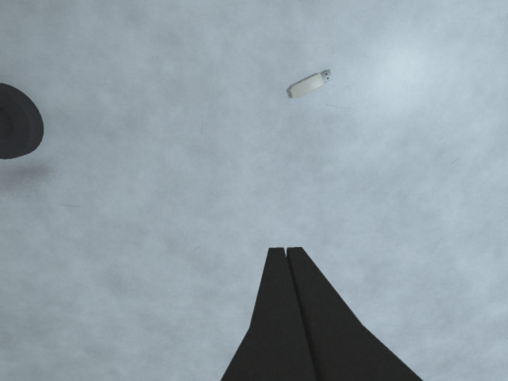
range to the USB stick (cm): 34.0
Image-frame vertical shift to point the gripper at the USB stick: up
the USB stick left-right relation to gripper: right
gripper tip distance to the spot at pixel (118, 104) (cm): 33.1
